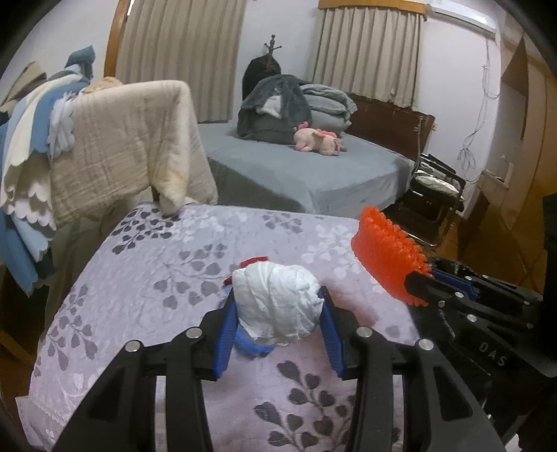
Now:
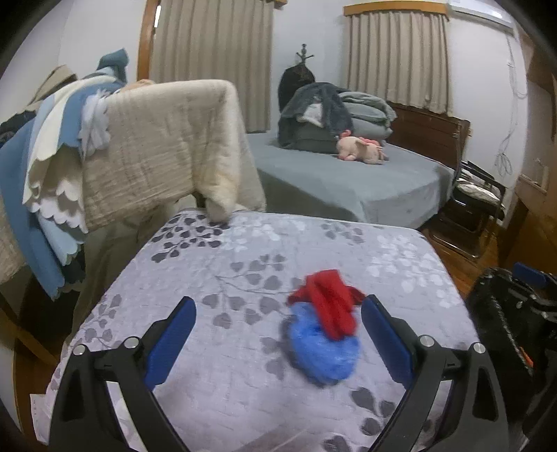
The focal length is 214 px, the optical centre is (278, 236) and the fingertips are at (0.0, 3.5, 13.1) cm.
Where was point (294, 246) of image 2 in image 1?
[235, 236]
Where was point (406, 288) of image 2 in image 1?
[338, 274]
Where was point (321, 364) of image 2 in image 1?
[250, 338]
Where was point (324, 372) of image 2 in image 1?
[253, 345]
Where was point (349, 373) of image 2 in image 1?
[276, 347]
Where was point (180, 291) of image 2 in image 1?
[136, 278]
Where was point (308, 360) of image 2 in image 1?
[239, 334]
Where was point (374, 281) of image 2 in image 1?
[307, 267]
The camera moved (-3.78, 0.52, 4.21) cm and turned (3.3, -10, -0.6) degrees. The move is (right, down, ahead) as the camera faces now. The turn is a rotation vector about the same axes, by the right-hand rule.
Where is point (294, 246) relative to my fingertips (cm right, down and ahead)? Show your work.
In image 1: (235, 236)
Lens distortion: small
Without the rotation = (235, 236) rotated by (-3.3, 10, 0.6) degrees = (273, 248)
Parallax in x = 273 − 294 = -21 px
Pixels from centre = 273 − 278 = -5 px
Depth = (focal length × move right − pixels from centre × move ahead) / parallax = (214 × (-3.78) − (-5) × 4.21) / (-21) = (-808.92 − (-21.05)) / (-21) = -787.87 / (-21) = 37.5 cm
Right of the camera = (x − centre x) × depth / focal length = (294 − 278) × 37.5 / 214 = 2.8 cm
Down from the camera = (y − centre y) × depth / focal length = (246 − 236) × 37.5 / 214 = 1.8 cm
Offset = (right, down, depth) − fingertips = (2.8, 1.8, 37.5) − (0.0, 3.5, 13.1) = (2.8, -1.7, 24.4) cm
Between the fingers? no
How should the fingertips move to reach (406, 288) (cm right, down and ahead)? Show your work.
In image 1: (338, 274)
Lens distortion: too large to triangulate
Estimated depth ≈ 28.3 cm
Right of the camera ≈ 19.9 cm
Down from the camera ≈ 8.0 cm
Offset = (right, down, depth) − fingertips = (19.9, 8.0, 28.3) − (0.0, 3.5, 13.1) = (19.9, 4.5, 15.2) cm
Between the fingers? no
